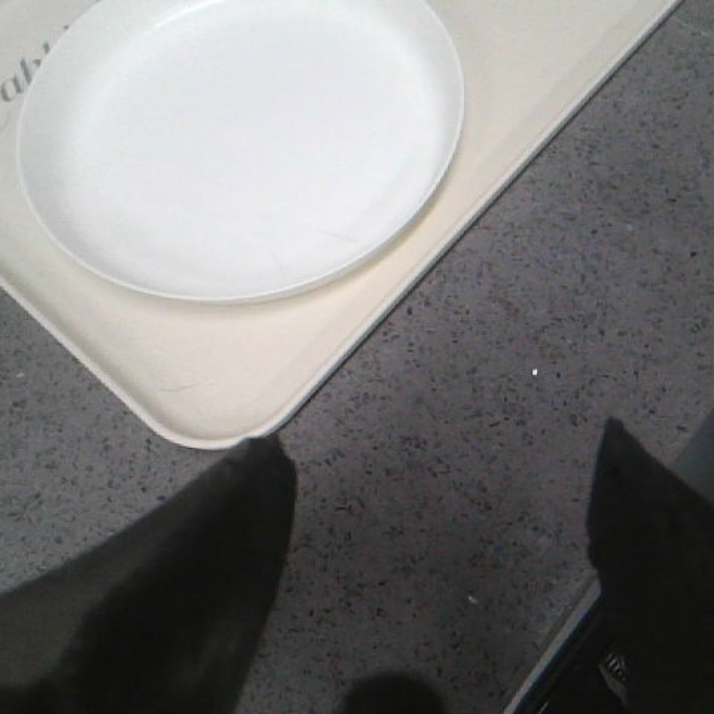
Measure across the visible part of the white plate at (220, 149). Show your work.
True span ≈ 17.7 cm
Edge pixels: (18, 150), (452, 150)
Apparent span = 452 - 18 = 434 px
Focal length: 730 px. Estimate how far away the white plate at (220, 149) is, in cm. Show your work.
Distance from the camera = focal length * true span / apparent span = 730 * 17.7 / 434 = 29.8 cm
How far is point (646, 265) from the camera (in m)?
0.290
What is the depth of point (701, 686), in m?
0.083
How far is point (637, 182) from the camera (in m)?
0.306
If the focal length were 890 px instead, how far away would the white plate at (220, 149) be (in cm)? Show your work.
Distance from the camera = focal length * true span / apparent span = 890 * 17.7 / 434 = 36.3 cm
